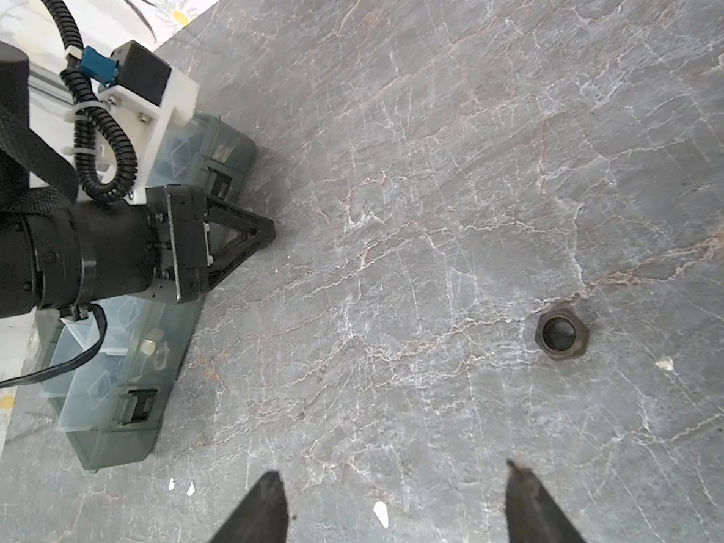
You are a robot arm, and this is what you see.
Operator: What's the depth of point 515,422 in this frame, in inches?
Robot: Estimated at 7.9in.
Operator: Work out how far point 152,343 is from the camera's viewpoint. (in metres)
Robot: Looks like 0.368m.
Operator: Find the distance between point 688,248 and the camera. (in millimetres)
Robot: The depth is 167mm.
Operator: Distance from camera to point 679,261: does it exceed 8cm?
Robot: yep
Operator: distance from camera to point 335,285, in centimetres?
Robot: Somewhere near 29.4cm.
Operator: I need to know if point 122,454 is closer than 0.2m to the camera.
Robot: nope
